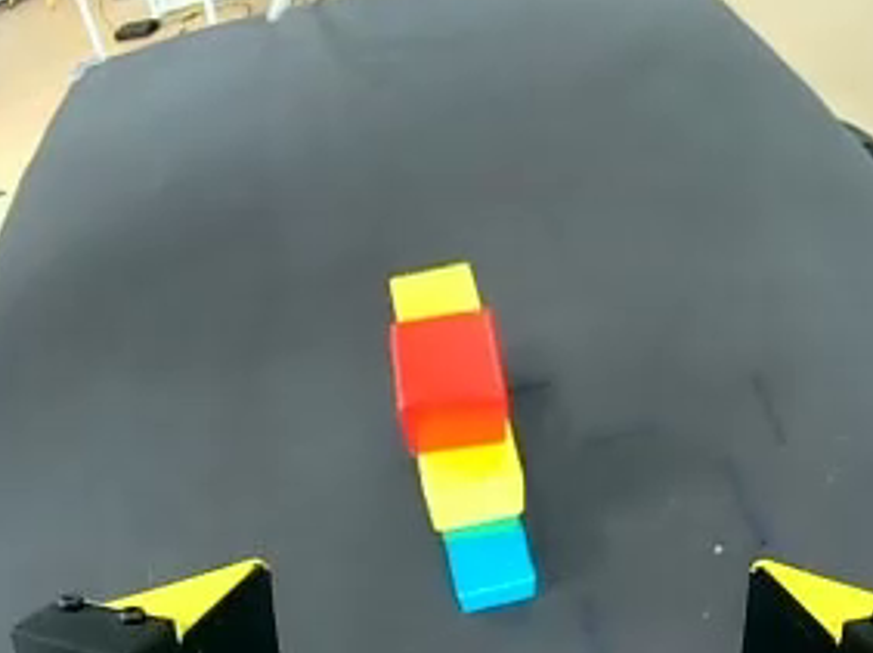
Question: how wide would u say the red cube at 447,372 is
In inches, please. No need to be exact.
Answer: 1 in

